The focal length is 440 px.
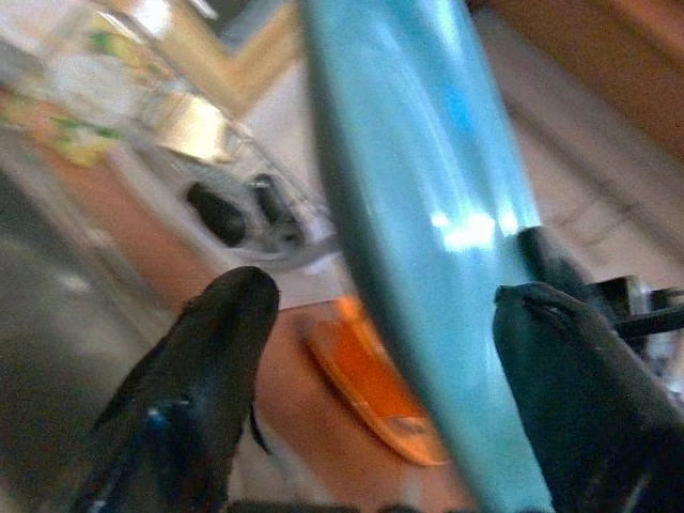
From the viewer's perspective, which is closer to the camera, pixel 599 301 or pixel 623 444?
pixel 623 444

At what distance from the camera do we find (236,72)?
716mm

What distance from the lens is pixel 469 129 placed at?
23.3cm

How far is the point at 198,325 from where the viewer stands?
7.4 centimetres

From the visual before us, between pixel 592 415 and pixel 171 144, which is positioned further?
pixel 171 144

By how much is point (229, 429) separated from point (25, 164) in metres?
0.31

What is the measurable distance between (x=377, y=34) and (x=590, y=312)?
14.3 cm

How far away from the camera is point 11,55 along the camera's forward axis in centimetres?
34.6

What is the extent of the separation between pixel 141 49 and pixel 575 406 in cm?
39.1

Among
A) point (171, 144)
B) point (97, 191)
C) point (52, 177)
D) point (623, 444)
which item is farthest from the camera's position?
point (171, 144)

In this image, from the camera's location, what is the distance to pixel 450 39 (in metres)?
0.22

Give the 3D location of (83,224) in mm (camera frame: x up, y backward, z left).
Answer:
(25, -296, 181)

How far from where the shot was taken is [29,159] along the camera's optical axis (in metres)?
0.30

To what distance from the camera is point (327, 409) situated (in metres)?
0.40

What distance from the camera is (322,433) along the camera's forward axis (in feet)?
1.18

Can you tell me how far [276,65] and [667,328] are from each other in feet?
2.18

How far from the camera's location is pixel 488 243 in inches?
8.82

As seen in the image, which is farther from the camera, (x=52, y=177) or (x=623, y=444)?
(x=52, y=177)

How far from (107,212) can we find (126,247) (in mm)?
43

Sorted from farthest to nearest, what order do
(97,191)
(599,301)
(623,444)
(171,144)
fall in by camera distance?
(171,144) > (97,191) > (599,301) > (623,444)

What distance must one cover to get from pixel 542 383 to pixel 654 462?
0.080 ft

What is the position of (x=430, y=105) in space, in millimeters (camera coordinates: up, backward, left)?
(73, -202, -39)

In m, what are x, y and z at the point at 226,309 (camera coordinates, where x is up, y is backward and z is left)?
(-0.009, -0.079, 0.022)
